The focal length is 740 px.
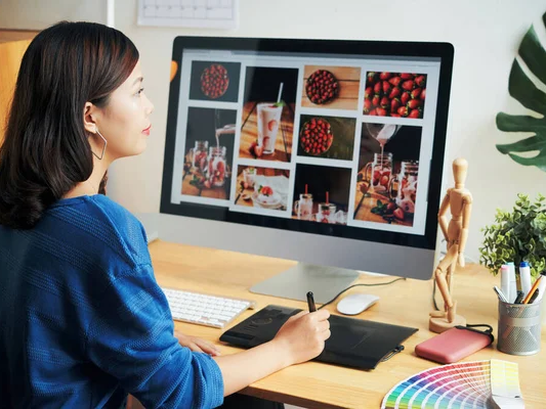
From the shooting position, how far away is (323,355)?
1172 mm

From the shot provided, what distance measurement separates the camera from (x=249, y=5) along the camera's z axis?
1994mm

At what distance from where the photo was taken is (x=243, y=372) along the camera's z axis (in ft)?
3.56

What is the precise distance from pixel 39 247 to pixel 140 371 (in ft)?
0.70

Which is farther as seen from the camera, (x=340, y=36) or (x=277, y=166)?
(x=340, y=36)

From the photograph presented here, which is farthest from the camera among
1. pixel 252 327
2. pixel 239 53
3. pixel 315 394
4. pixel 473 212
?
pixel 473 212

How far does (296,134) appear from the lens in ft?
4.84

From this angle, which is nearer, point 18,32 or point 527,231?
point 527,231

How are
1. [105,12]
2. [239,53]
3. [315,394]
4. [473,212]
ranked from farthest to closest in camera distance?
1. [105,12]
2. [473,212]
3. [239,53]
4. [315,394]

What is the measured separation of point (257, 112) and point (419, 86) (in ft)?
1.11

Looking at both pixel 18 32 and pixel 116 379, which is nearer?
pixel 116 379

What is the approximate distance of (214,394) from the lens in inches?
40.8

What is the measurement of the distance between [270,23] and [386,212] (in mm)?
797

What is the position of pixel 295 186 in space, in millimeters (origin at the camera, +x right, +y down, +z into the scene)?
(45, -36, 1486)

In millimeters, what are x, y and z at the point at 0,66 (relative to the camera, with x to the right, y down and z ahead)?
(-701, -355, 1908)

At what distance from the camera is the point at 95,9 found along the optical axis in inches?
85.2

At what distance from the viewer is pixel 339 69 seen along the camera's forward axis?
1.43m

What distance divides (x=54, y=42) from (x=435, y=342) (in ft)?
2.45

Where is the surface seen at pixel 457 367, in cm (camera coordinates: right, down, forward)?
(29, 25, 114)

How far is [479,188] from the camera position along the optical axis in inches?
70.5

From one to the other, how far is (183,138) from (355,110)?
387mm

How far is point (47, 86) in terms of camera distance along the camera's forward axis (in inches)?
40.1

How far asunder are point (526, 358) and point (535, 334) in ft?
0.14
